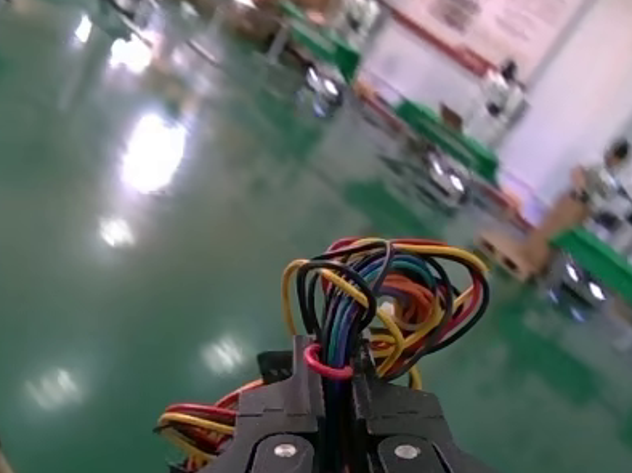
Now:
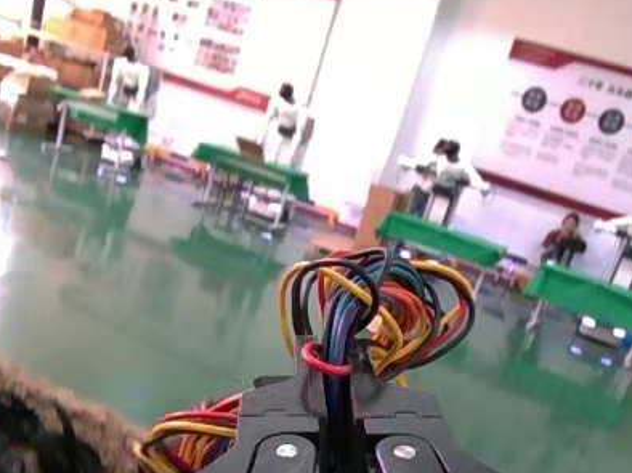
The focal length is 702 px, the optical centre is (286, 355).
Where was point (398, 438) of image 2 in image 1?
on the gripper
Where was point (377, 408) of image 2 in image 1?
on the gripper
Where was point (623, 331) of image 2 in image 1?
out of view
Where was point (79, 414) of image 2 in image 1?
out of view
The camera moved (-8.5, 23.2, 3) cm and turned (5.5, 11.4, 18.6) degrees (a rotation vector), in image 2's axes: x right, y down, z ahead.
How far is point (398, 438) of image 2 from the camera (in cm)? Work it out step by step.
Match in image 1: it moves with the camera, so can't triangulate
Depth: about 12.1 cm
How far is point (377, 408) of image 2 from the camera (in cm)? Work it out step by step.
Match in image 1: it moves with the camera, so can't triangulate
Depth: about 13.3 cm
